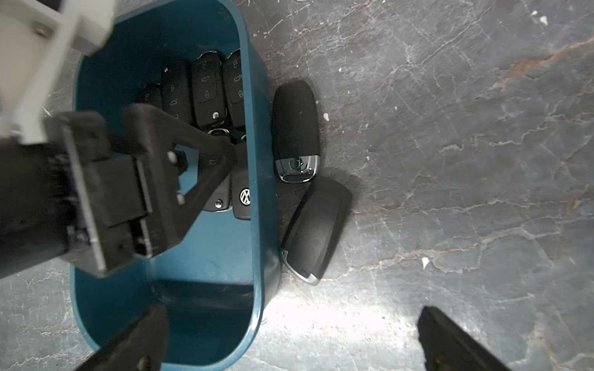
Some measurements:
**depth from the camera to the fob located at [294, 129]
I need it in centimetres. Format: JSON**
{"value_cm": 20.6}

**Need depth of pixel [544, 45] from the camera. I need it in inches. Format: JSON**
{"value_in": 6.7}

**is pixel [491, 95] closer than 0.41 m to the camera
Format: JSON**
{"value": true}

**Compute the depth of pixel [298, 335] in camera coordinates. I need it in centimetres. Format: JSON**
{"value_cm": 21.9}

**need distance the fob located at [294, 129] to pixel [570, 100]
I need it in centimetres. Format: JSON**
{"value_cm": 18.4}

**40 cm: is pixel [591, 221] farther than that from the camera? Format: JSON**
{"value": false}

